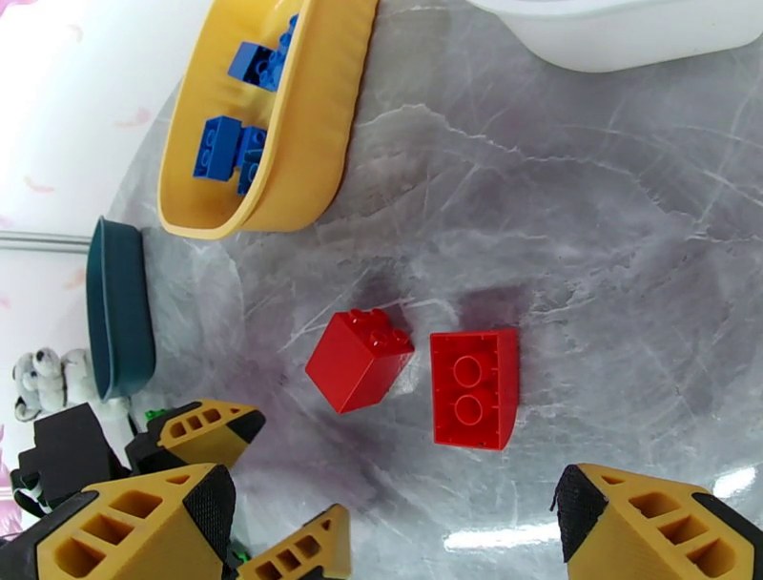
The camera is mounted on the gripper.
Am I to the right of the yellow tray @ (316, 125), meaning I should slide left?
yes

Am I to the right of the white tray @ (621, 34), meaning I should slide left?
no

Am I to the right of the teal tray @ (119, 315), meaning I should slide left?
yes

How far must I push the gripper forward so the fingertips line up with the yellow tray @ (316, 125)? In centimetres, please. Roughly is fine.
15cm

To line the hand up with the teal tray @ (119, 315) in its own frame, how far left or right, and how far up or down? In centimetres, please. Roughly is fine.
left: 32cm and down: 12cm

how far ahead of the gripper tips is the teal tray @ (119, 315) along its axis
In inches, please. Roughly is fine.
11in

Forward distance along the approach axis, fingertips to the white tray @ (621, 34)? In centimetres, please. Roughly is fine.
7cm

